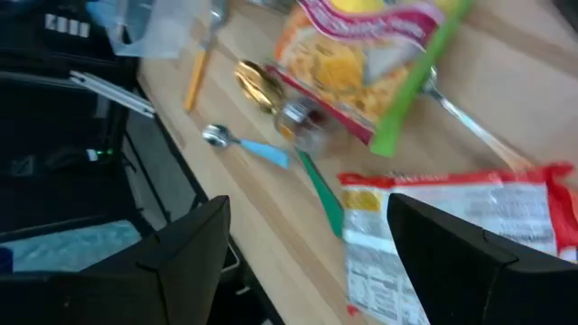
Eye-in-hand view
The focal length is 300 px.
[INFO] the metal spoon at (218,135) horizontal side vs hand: left
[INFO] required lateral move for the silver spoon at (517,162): right
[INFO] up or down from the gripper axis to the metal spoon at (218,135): down
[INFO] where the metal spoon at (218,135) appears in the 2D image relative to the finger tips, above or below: above
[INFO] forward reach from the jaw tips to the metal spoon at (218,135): 0.258 m
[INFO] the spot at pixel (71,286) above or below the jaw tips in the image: below
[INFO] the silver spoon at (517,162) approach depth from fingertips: 0.066 m
